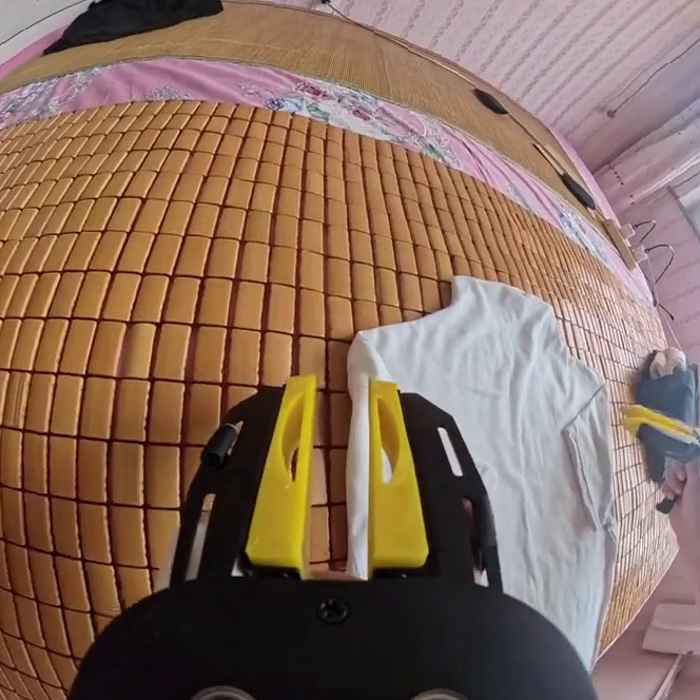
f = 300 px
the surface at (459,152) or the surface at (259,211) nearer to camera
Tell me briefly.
The surface at (259,211) is nearer.
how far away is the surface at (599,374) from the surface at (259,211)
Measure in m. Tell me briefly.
That's roughly 0.577m.
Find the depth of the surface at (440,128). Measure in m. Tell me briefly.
It's roughly 0.508m from the lens.
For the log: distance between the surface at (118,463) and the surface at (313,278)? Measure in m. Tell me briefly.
Roughly 0.207m in a straight line.
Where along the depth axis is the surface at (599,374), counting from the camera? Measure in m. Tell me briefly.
The camera is 0.421m from the surface at (599,374).
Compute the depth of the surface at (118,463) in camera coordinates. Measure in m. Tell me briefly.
It's roughly 0.148m from the lens.
